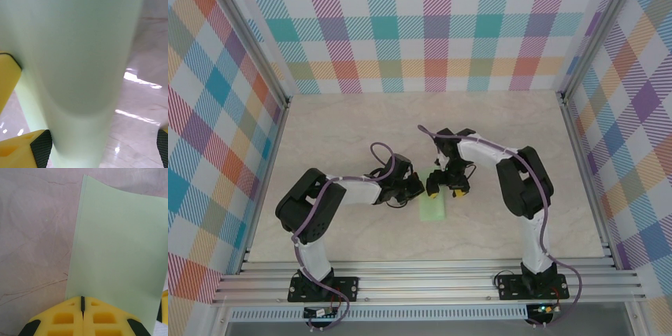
In its own camera frame, must the tool tip rise or drop to point straight at the paper at (76,70)? Format: JSON
Answer:
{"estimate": "up"}
Left or right of the claw is the paper at (76,70)? Format: JSON
Answer:
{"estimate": "left"}
